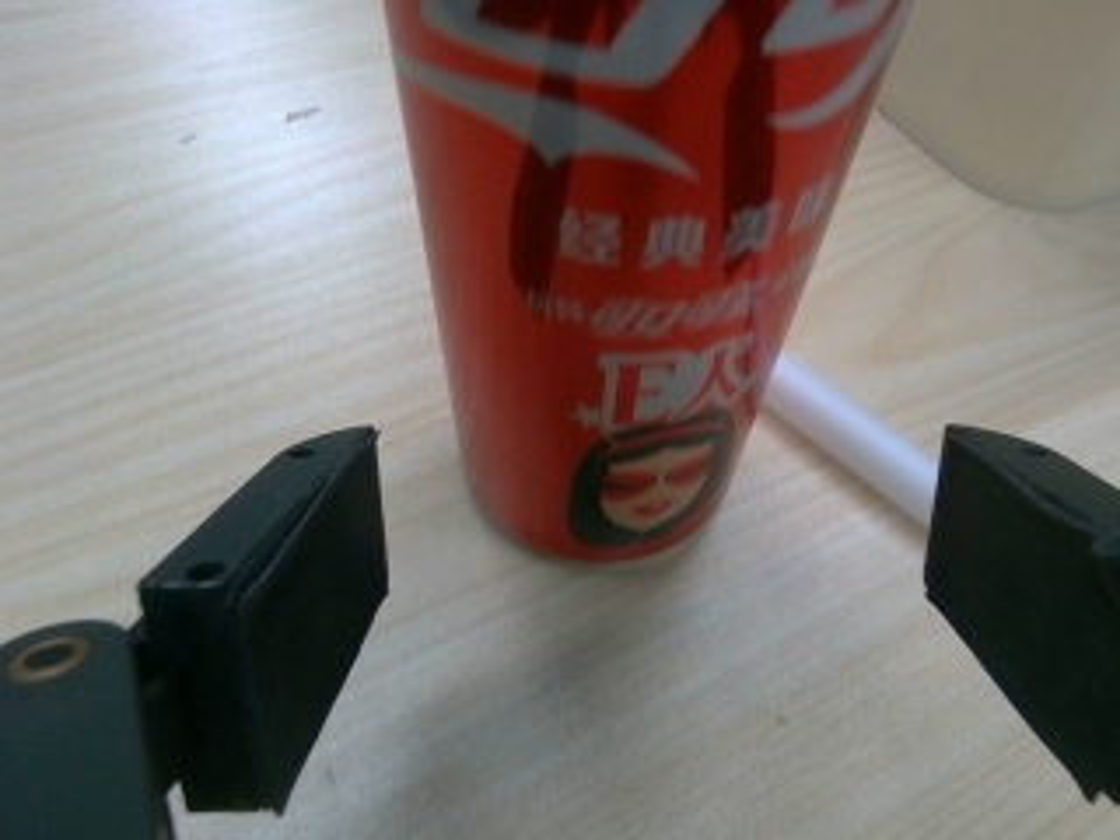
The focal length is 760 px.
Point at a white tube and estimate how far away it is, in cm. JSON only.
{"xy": [820, 411], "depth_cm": 16.7}
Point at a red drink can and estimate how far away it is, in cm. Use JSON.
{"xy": [635, 131], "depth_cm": 7.1}
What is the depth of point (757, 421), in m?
0.170
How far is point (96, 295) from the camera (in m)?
0.181
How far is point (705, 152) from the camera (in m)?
0.074
